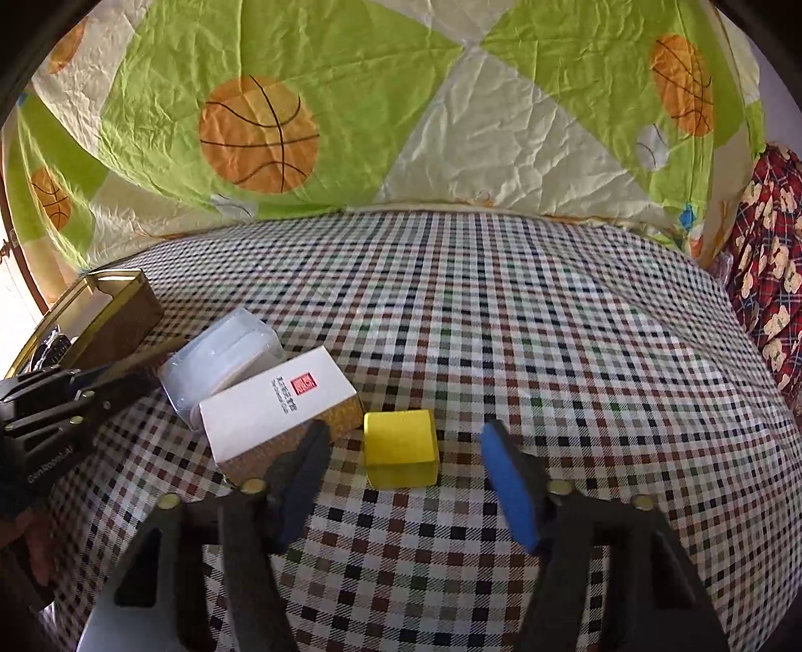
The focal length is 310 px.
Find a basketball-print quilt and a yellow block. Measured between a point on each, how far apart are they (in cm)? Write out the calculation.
Basketball-print quilt: at (401, 101), depth ≈ 24.0 cm
Yellow block: at (398, 447), depth ≈ 11.4 cm
Offset in the image plane ≈ 28.6 cm
Depth offset = 24.0 − 11.4 = 12.6 cm
Distance = √(offset in the image plane² + depth offset²) = √(28.6² + 12.6²) = 31.3 cm
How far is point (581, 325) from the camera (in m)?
0.202
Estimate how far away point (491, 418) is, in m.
0.153
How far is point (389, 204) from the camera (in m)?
0.334
